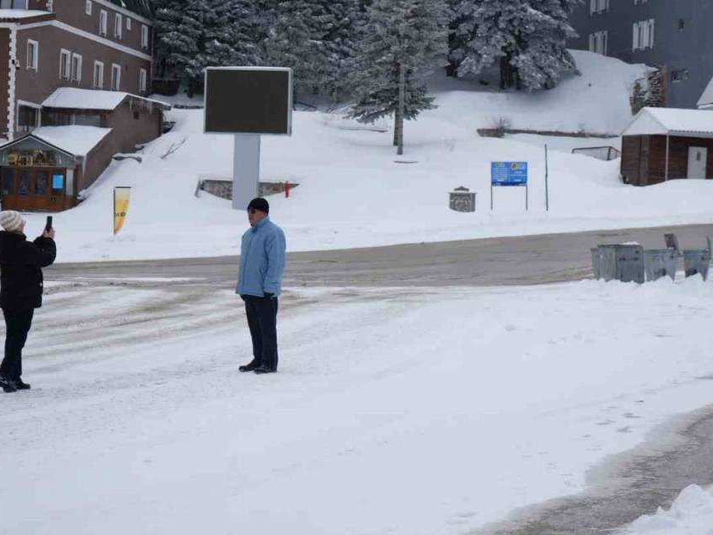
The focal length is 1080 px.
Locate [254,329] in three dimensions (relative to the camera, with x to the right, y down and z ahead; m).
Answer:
(-1.09, 0.67, 11.62)

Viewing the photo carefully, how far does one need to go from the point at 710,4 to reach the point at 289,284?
47.4 meters

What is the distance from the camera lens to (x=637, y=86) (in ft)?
219

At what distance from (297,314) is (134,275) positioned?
29.5 feet

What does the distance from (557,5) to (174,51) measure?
24.2 meters

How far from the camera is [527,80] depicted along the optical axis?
6604 cm

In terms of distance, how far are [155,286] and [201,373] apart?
11.2 meters

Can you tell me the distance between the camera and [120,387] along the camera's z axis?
10.6 m

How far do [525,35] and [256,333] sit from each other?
58.8m

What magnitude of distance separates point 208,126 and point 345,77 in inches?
766

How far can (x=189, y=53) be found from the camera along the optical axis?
68085mm

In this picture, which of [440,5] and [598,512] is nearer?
[598,512]

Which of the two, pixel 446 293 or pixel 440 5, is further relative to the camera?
pixel 440 5

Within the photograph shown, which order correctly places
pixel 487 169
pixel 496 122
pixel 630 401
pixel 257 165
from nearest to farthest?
1. pixel 630 401
2. pixel 257 165
3. pixel 487 169
4. pixel 496 122

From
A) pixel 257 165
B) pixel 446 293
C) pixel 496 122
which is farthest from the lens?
pixel 496 122

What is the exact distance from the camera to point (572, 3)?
229 feet

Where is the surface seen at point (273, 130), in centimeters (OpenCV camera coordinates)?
(-344, -569, 4516)

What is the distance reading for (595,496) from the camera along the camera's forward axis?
667 centimetres

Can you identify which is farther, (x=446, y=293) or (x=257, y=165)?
(x=257, y=165)

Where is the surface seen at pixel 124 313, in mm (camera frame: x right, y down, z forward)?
(-3698, 742, 17444)

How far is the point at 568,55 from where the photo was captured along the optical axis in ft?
227

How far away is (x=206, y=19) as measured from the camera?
67.9 meters

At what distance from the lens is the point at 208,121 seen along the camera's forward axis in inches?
1798
